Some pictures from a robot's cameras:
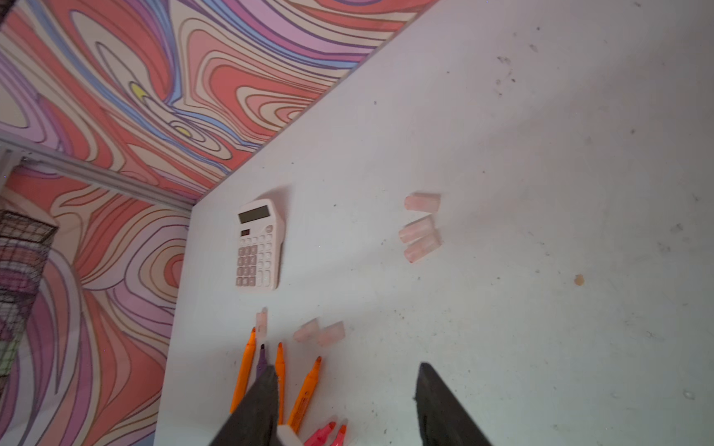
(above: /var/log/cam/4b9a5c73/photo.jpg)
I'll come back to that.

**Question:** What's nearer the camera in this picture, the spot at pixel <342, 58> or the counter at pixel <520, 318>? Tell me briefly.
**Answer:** Going with the counter at pixel <520, 318>.

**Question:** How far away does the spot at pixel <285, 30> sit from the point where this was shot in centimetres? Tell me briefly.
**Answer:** 45.0 centimetres or so.

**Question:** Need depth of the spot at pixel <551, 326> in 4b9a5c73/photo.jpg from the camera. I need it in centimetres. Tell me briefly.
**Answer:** I'd estimate 22.5 centimetres.

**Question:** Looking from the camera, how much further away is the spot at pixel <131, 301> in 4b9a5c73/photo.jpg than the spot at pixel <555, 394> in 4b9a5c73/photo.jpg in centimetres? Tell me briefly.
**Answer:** About 45.3 centimetres further away.

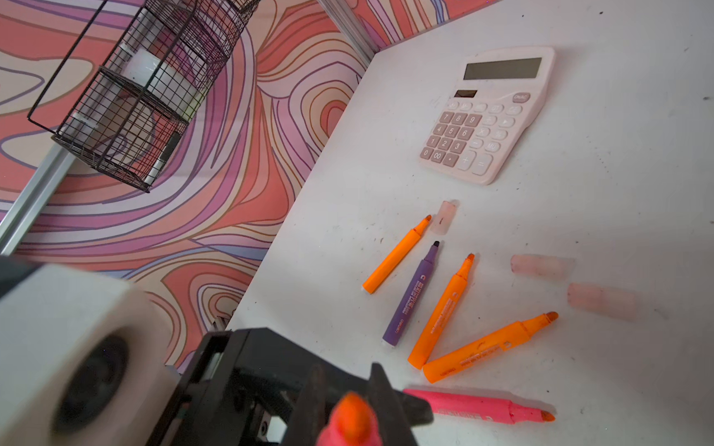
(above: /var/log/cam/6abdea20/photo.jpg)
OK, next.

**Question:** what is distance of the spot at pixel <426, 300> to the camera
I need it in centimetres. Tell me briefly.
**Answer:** Its depth is about 30.7 centimetres.

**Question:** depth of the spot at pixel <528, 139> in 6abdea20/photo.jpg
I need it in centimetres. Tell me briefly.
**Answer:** Its depth is about 31.2 centimetres.

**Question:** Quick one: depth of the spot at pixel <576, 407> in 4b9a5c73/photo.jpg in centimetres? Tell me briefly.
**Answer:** Close to 20.5 centimetres.

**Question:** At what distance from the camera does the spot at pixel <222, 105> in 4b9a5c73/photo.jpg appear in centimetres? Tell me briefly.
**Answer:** Its depth is about 56.0 centimetres.

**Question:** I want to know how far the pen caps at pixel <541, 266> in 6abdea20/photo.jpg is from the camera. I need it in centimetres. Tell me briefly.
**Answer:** Close to 24.1 centimetres.

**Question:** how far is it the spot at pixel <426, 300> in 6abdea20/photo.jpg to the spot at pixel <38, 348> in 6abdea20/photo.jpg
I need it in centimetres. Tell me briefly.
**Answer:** Roughly 29.6 centimetres.

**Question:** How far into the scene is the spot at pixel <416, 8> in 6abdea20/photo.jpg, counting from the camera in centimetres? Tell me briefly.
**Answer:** Approximately 58.0 centimetres.

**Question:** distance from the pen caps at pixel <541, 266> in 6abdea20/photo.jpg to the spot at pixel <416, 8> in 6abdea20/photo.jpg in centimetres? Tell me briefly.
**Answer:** Somewhere around 56.5 centimetres.

